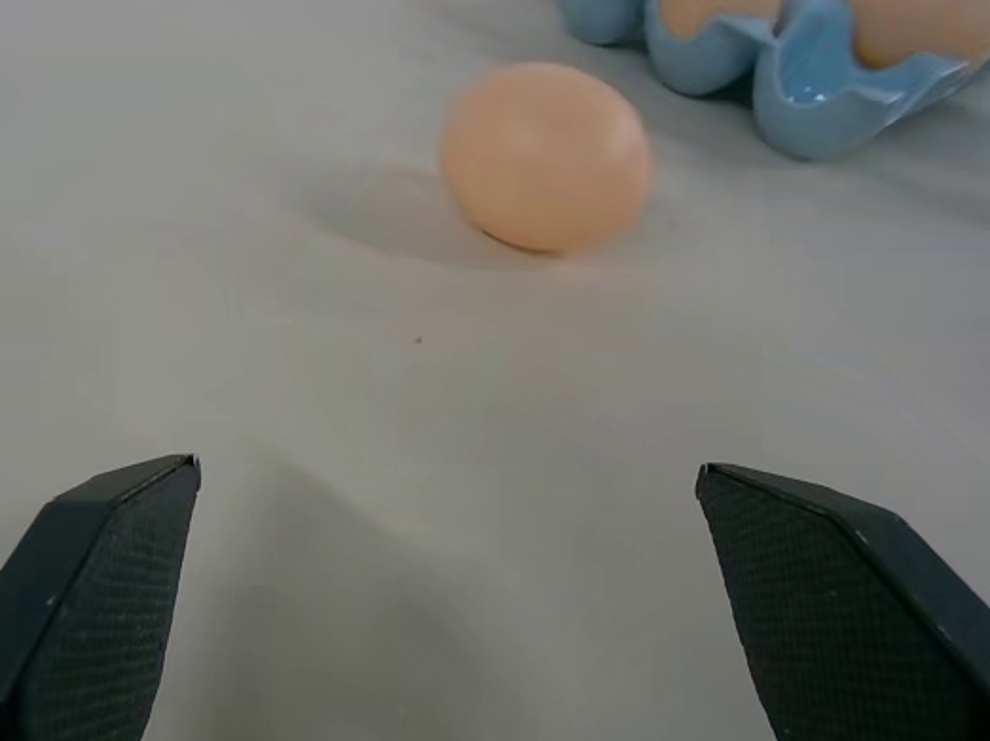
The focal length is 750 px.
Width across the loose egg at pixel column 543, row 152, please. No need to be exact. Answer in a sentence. The physical width of the loose egg at pixel column 543, row 152 comes out to 0.05 meters.
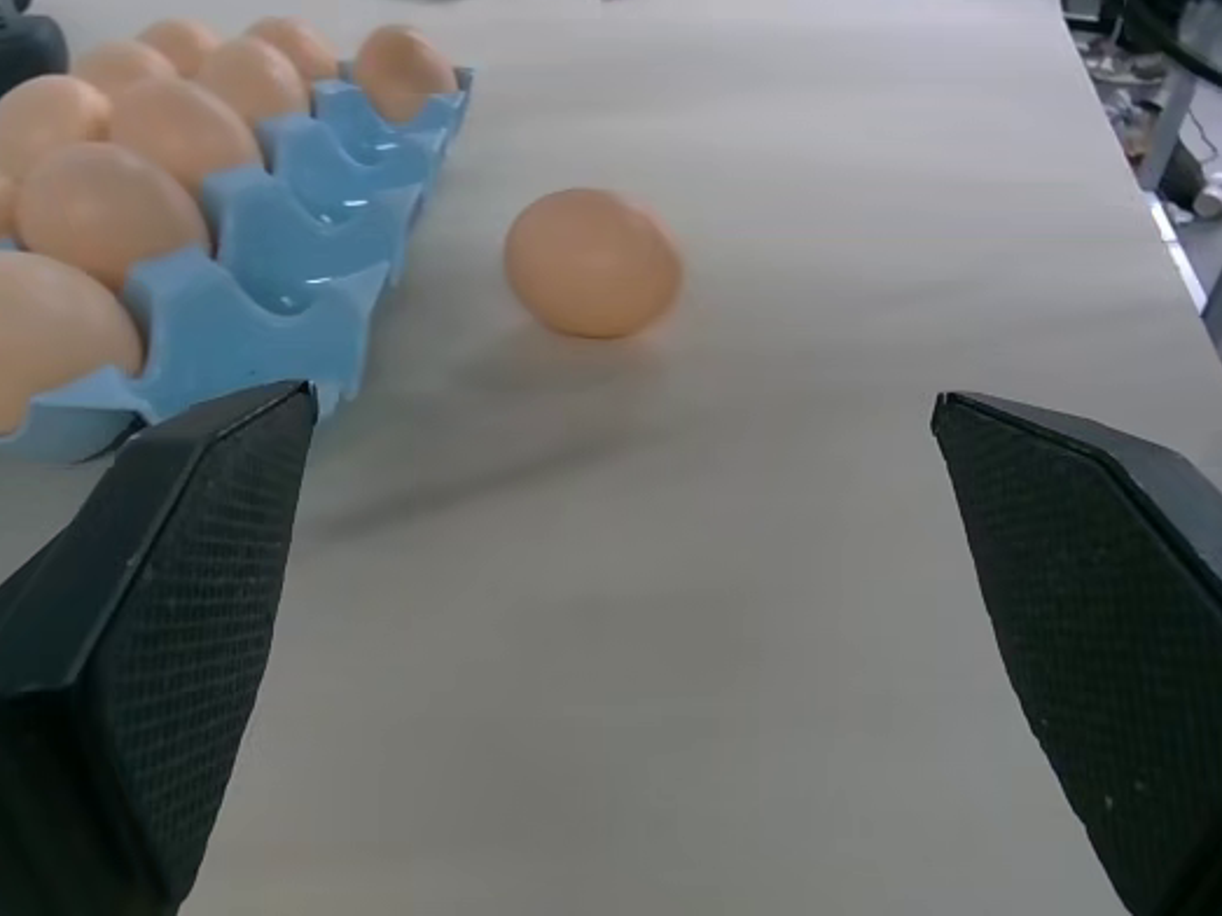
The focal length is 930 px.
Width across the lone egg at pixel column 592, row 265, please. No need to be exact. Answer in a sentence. The physical width of the lone egg at pixel column 592, row 265 comes out to 0.05 meters.
